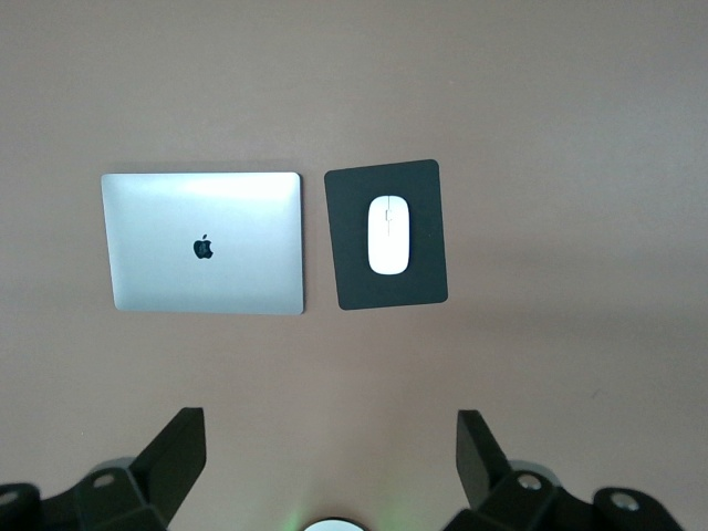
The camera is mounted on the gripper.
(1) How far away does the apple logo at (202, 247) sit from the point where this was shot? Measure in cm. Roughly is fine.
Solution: 64 cm, roughly.
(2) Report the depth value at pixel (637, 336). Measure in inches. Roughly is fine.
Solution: 25 in, roughly.
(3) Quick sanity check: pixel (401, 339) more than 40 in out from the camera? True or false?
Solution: False
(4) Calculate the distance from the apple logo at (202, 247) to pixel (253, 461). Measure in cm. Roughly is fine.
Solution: Approximately 37 cm.
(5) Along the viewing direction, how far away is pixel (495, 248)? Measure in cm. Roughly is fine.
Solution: It's roughly 62 cm from the lens.
